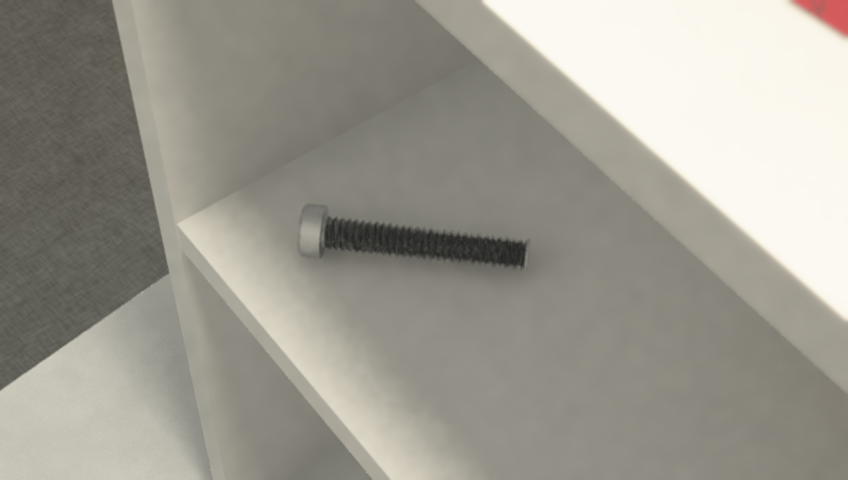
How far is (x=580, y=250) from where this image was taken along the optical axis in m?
0.42

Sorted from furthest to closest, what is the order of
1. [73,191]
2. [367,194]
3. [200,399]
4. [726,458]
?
[73,191]
[200,399]
[367,194]
[726,458]

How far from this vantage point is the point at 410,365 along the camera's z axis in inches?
15.45

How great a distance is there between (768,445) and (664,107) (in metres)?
0.20

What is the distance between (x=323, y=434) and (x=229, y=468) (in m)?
0.05

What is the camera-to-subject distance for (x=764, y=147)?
0.644 ft

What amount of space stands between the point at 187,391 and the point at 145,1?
29.1 cm

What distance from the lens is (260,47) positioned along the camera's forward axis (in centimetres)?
39.3

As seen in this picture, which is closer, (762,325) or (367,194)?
(762,325)

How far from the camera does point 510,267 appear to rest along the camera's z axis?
41.4 centimetres

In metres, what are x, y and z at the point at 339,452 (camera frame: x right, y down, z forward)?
(-0.035, 0.087, 0.585)

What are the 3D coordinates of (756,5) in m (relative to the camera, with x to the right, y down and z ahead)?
(0.050, -0.035, 0.214)

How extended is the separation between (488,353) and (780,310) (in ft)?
0.69

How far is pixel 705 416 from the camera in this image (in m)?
0.38

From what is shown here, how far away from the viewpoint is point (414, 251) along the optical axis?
1.336ft

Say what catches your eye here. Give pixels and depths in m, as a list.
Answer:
- bolt (402, 240): 0.404 m

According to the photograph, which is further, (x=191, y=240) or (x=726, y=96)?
(x=191, y=240)

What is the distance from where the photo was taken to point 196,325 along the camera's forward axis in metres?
0.46
